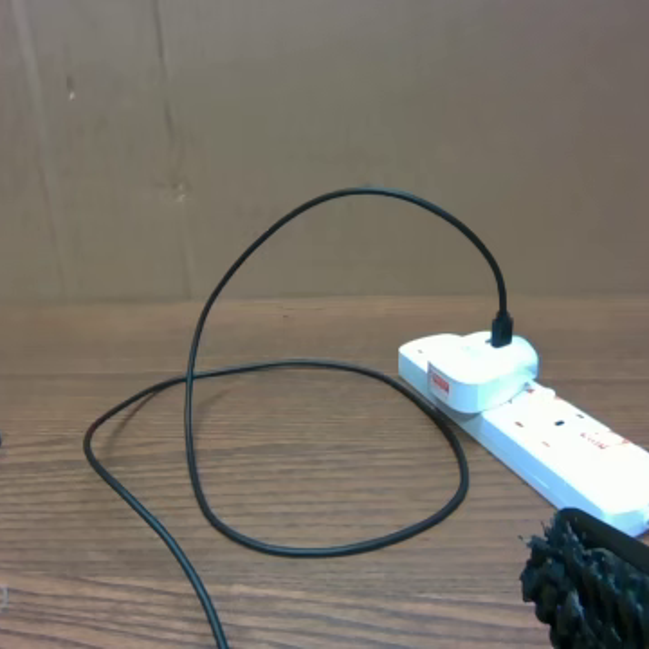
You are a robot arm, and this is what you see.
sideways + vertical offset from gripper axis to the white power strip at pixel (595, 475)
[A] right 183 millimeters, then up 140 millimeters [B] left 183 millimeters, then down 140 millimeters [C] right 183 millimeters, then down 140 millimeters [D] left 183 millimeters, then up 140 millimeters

[C] right 183 millimeters, then down 140 millimeters

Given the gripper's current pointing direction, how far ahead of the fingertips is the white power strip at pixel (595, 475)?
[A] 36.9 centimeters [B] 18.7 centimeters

[B] 18.7 centimeters

